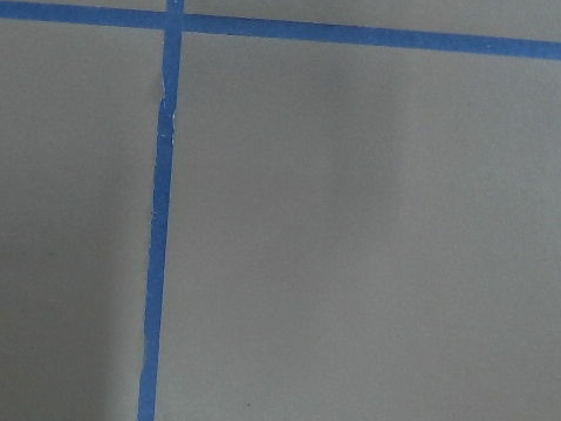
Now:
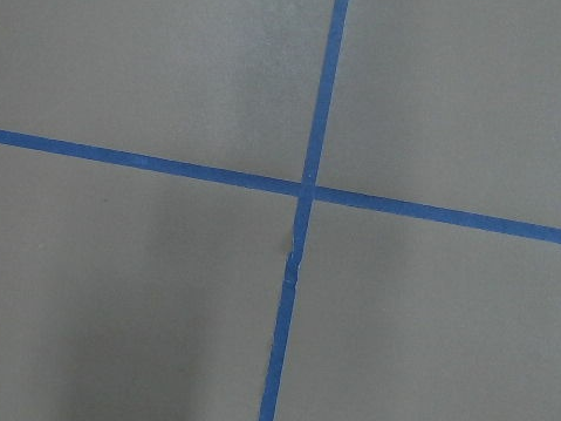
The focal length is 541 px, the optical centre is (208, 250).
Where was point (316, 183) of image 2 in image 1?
[185, 10]
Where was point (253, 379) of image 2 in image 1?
[135, 253]
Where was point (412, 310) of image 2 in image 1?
[310, 152]
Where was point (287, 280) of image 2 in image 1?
[162, 134]
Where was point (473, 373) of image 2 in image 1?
[383, 216]
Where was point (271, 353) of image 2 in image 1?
[152, 222]
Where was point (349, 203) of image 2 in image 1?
[226, 31]
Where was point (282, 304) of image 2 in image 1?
[159, 163]
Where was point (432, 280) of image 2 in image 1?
[331, 114]
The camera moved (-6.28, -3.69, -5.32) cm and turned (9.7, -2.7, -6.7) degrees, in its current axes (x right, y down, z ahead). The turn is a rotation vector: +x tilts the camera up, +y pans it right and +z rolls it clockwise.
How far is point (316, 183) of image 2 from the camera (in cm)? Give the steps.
Same point in image 1: (185, 10)
Lens distortion: small
Without the rotation = (185, 10) rotated by (-9.7, 2.7, 6.7) degrees = (232, 113)
Parallax in x = 232 − 316 = -84 px
Pixels from centre = 232 − 208 = 24 px
Depth = (focal length × move right − pixels from centre × move ahead) / parallax = (541 × (-6.28) − 24 × (-5.32)) / (-84) = (-3397.48 − (-127.68)) / (-84) = -3269.8 / (-84) = 38.9 cm
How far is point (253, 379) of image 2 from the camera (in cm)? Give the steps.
Same point in image 1: (135, 253)
Lens distortion: small
Without the rotation = (135, 253) rotated by (-9.7, 2.7, 6.7) degrees = (155, 338)
Parallax in x = 155 − 253 = -98 px
Pixels from centre = 155 − 208 = -53 px
Depth = (focal length × move right − pixels from centre × move ahead) / parallax = (541 × (-6.28) − (-53) × (-5.32)) / (-98) = (-3397.48 − 281.96) / (-98) = -3679.44 / (-98) = 37.5 cm
